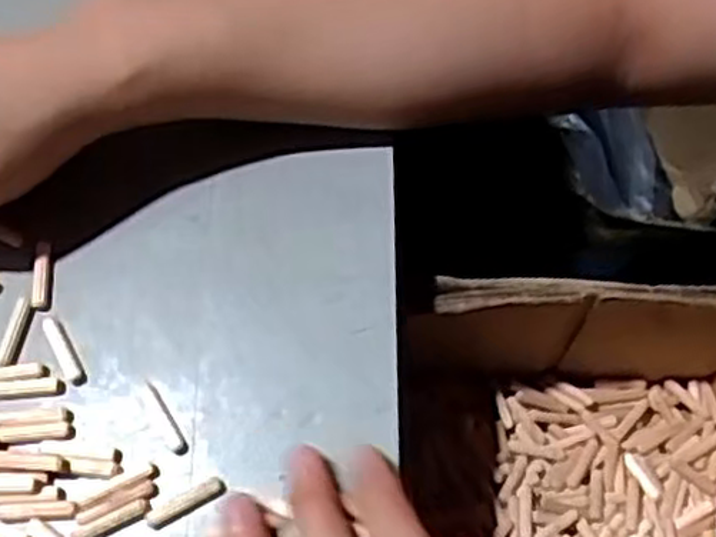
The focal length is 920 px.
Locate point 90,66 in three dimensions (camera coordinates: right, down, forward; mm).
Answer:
(-100, -76, 350)

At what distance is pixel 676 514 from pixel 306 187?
245mm

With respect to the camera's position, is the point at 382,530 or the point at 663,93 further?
the point at 663,93

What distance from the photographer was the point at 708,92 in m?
0.374

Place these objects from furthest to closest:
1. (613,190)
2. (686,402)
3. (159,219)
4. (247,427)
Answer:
1. (613,190)
2. (686,402)
3. (159,219)
4. (247,427)

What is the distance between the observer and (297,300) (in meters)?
0.373

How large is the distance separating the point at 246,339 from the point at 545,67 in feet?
0.549

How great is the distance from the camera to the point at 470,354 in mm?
459

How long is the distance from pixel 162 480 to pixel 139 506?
0.48 inches

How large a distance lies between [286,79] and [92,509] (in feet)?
0.587

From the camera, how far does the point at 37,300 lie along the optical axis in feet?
1.235

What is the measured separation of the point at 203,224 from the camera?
15.26 inches

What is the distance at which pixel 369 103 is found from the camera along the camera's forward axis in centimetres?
37.9

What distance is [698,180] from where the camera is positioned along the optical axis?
766 millimetres

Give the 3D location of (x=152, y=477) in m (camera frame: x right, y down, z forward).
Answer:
(-0.076, 0.078, 0.345)

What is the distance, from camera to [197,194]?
39.3 cm

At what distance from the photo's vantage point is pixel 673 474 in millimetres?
463

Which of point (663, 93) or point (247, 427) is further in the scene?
point (663, 93)

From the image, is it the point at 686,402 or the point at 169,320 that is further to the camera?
the point at 686,402

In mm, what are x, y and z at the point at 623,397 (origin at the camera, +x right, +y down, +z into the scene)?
(141, 69, 486)

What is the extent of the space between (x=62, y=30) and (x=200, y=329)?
0.126 metres

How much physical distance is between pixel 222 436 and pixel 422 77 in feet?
0.536

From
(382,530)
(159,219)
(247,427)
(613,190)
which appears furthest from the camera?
(613,190)
